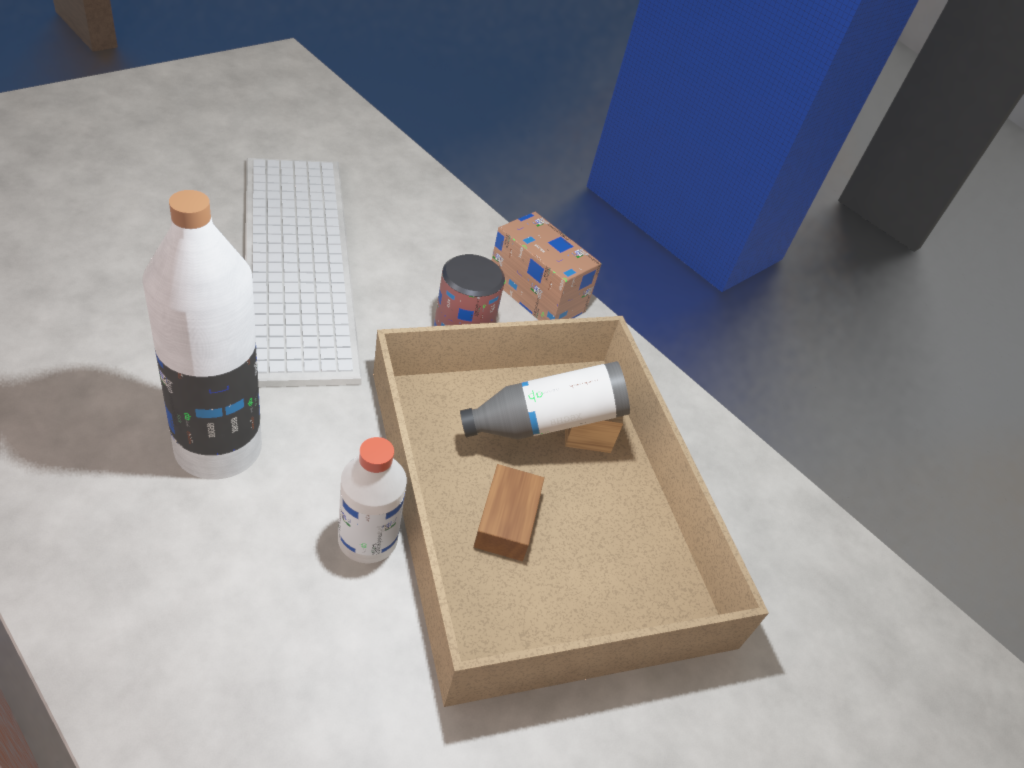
Comparing the keyboard near 300,274 and the bottle near 205,342, the more distant object is the keyboard.
The distance between the camera and the surface at 522,87 comes out to 111 inches.
In camera coordinates, the surface at 453,129 has a depth of 101 inches.
From the lens, the can near 469,291 is about 38 inches away.
From the viewpoint of this photo, the surface at 587,92 is 113 inches away.
The picture puts the surface at 543,302 at a depth of 43 inches.
The depth of the surface at 591,500 is 36 inches.
From the keyboard near 300,274 to the bottle near 205,342 it is 14 inches.
